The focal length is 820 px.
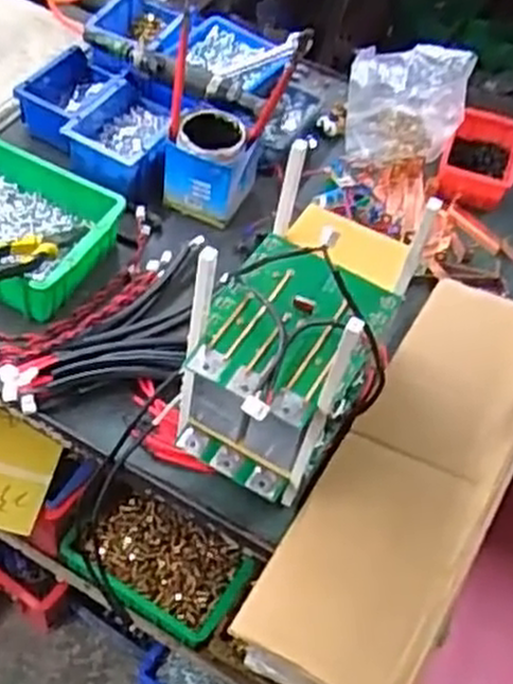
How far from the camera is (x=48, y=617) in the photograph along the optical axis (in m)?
1.458

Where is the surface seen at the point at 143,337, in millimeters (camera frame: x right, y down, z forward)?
(-132, -4, 940)

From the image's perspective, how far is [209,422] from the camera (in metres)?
0.820

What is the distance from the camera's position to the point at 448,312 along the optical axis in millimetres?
951

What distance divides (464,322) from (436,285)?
0.299 feet

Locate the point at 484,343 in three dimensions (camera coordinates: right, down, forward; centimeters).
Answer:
(23.9, 0.3, 90.8)

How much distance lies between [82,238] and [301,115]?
405mm

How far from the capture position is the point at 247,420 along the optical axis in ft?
2.657

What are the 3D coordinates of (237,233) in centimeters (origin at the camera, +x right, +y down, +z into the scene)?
(-2.8, -13.8, 107.5)

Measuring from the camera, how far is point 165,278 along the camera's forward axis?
100.5cm

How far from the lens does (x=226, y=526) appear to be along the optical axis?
0.826m

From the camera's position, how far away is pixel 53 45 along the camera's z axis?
129.0 centimetres

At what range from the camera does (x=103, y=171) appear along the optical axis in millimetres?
1066

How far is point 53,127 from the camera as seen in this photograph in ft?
3.528

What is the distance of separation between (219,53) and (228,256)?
1.144 feet
